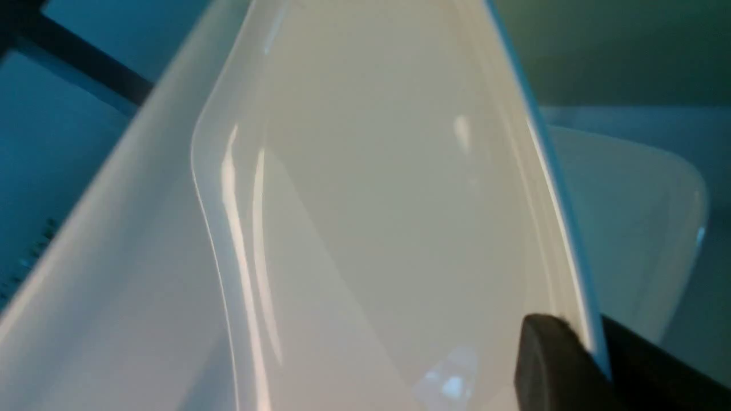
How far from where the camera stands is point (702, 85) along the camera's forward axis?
27.4 centimetres

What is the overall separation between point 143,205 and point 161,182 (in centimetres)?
2.0

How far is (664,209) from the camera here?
256 mm

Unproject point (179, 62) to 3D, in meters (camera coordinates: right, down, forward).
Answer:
(-0.142, -0.110, 0.376)

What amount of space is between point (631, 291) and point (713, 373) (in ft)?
0.153

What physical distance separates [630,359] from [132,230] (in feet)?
1.146

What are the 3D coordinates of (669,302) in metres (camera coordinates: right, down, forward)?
(0.134, 0.040, 0.238)

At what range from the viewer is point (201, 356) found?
419mm

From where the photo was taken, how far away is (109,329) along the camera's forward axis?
365 mm

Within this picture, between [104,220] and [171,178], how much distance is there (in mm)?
52

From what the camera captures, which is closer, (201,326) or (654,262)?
(654,262)

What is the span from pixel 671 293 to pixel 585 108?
0.124m

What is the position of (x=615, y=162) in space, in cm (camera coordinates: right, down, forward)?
(13.0, -2.8, 28.2)

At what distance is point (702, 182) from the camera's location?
25.4 centimetres

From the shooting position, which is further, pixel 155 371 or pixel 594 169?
pixel 155 371

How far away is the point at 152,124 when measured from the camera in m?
0.366

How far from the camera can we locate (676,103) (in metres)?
0.280

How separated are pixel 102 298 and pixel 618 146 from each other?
34.1 centimetres

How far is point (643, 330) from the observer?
0.239 meters

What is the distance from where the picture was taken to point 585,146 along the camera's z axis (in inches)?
11.62
